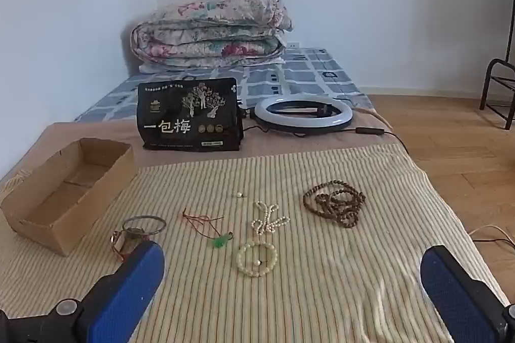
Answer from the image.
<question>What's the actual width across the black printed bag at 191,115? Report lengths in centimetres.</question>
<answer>15.6</answer>
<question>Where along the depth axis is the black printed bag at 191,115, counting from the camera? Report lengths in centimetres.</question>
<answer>64.4</answer>
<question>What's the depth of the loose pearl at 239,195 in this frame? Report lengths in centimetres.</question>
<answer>51.6</answer>
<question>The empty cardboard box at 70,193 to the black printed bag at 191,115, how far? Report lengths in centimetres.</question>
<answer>30.8</answer>
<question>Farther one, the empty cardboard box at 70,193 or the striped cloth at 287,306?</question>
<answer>empty cardboard box</answer>
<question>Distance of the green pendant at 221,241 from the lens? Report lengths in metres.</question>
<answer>0.425</answer>
